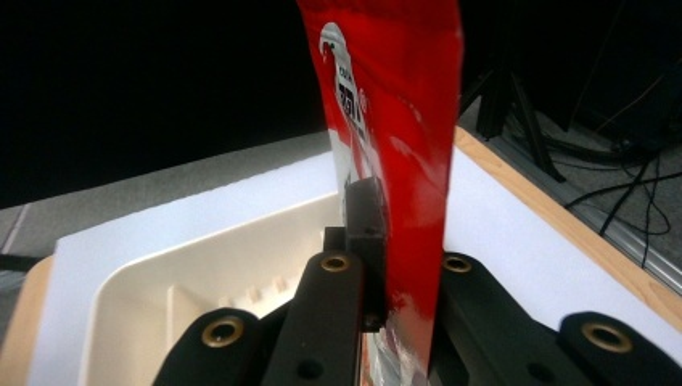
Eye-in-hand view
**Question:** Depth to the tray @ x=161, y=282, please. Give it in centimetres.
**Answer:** Maybe 27.2 centimetres.

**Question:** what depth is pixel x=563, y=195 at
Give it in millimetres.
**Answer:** The camera is 1227 millimetres from pixel x=563, y=195.

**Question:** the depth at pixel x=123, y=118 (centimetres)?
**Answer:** Roughly 113.0 centimetres from the viewpoint.

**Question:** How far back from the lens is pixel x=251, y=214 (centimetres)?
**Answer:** It's 40.9 centimetres away.

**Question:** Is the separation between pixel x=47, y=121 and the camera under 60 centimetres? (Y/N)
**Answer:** N

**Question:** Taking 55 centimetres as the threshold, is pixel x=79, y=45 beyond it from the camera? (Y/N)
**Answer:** Y

